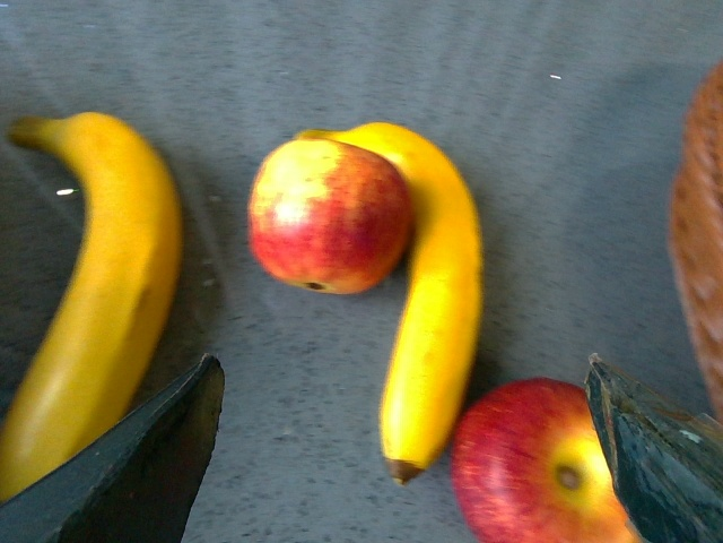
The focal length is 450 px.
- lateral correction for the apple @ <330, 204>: Left.
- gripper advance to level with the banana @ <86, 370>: 58 mm.
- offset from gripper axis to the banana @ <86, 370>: 118 mm left, 51 mm down.
